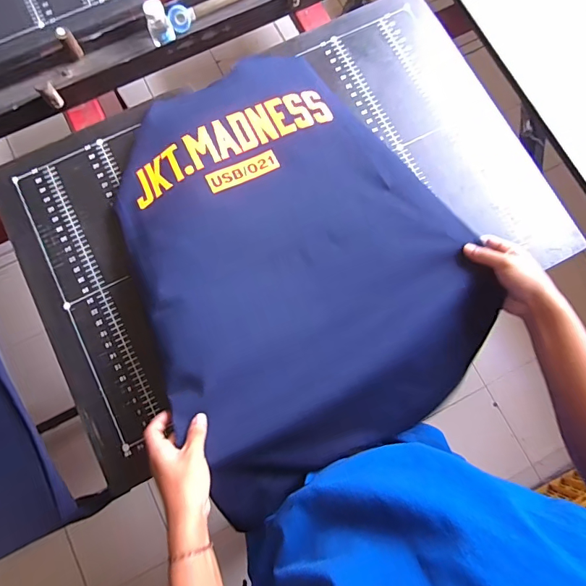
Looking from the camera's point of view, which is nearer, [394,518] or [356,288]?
[394,518]

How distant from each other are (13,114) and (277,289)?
582mm

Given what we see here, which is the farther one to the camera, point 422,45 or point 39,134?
point 39,134

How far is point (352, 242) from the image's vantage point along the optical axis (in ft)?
1.952

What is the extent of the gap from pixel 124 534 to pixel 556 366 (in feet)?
5.402

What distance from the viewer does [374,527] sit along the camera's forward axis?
14.38 inches

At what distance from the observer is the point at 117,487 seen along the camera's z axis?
0.631m

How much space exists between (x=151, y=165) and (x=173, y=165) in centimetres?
4.5

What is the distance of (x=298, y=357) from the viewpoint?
576mm

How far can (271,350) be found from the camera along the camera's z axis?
0.573 meters

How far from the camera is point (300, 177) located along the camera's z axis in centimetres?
65.6

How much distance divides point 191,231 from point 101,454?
1.239ft

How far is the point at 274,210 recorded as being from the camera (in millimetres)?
632

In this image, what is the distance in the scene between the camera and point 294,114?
0.697 metres

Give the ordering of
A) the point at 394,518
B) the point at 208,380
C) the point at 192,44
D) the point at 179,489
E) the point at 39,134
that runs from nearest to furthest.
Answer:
the point at 394,518
the point at 179,489
the point at 208,380
the point at 192,44
the point at 39,134

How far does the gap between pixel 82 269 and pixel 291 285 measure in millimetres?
374

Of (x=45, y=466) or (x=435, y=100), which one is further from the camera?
(x=435, y=100)

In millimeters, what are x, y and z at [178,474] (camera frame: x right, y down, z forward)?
(-132, 210, 468)

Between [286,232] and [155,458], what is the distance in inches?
13.83

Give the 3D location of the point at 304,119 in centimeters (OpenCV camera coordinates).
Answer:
(1.9, -29.5, 69.1)

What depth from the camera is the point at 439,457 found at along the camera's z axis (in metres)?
0.424

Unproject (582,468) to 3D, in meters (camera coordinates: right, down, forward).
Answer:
(0.339, 0.205, 0.473)

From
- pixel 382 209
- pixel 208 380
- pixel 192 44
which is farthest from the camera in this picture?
pixel 192 44
